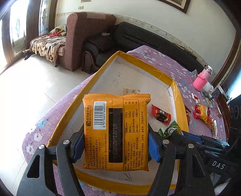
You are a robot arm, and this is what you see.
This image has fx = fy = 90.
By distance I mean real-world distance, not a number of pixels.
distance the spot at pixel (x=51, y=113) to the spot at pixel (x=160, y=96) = 27.7 centimetres
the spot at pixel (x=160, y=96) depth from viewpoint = 25.4 centimetres
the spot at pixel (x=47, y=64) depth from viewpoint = 128.0 centimetres
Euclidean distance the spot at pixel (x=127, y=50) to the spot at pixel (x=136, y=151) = 153.2 centimetres
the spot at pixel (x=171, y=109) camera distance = 23.8 centimetres
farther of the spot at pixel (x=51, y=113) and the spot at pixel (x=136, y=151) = the spot at pixel (x=51, y=113)
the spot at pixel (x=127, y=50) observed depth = 135.3 centimetres
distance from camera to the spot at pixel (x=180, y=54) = 114.1 centimetres
